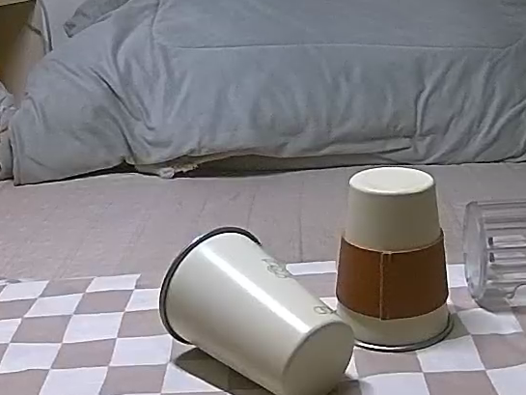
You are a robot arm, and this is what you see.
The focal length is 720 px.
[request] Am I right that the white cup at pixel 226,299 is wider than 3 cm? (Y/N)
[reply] Y
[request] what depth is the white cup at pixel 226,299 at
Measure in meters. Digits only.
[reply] 0.421
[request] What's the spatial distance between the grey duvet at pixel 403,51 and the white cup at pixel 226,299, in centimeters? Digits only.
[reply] 83.7
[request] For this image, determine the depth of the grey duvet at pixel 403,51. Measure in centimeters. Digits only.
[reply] 113.4
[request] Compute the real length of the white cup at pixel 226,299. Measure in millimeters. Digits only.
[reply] 124
